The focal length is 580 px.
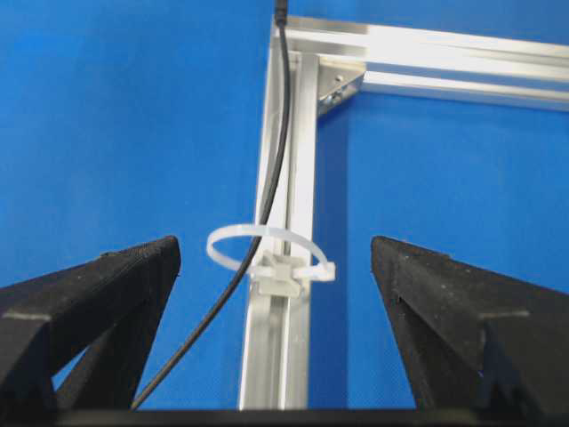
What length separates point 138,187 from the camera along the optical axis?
1.045ft

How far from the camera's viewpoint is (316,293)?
299mm

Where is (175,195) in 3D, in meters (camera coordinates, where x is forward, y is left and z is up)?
(0.318, 0.058, 0.015)

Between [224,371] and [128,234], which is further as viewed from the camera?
[128,234]

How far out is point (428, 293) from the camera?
119 millimetres

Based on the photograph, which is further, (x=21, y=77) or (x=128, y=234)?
(x=21, y=77)

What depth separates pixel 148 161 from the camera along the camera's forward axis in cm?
32.6

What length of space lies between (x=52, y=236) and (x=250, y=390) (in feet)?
0.440

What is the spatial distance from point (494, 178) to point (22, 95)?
0.927 feet

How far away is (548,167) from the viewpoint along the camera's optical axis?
0.348 meters

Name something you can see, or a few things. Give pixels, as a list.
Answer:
- wire [282,151]

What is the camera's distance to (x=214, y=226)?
312 millimetres

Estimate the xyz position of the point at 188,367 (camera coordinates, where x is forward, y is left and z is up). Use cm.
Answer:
(27.6, 4.4, -7.0)

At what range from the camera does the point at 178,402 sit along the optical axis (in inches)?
10.59

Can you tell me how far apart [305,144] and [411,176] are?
0.071m

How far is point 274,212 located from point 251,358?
0.245ft

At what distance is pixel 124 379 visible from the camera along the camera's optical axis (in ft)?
0.406

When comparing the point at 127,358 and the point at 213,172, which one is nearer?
the point at 127,358
